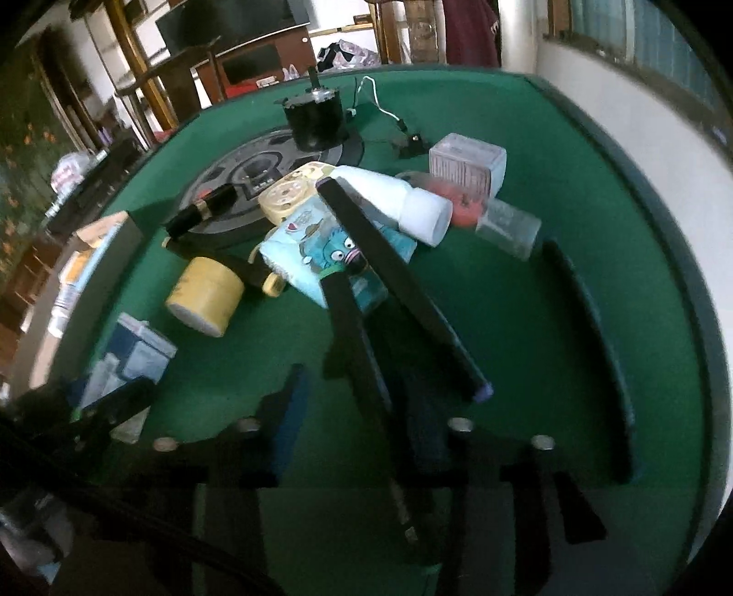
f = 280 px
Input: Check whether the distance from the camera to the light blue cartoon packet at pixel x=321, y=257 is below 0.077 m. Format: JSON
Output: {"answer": false}
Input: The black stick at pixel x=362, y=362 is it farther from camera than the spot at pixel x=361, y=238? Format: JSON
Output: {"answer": false}
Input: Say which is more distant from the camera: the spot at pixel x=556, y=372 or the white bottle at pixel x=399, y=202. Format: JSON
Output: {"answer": "white bottle at pixel x=399, y=202"}
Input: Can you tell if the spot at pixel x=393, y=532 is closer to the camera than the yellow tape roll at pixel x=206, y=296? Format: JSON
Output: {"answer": true}
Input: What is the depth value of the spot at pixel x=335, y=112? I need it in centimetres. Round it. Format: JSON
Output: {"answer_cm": 21}
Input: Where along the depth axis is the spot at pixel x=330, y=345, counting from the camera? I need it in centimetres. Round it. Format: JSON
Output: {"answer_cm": 13}
